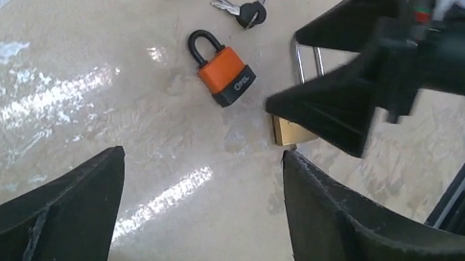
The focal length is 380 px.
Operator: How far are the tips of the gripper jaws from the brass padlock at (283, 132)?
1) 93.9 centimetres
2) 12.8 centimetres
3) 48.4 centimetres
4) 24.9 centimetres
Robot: 4
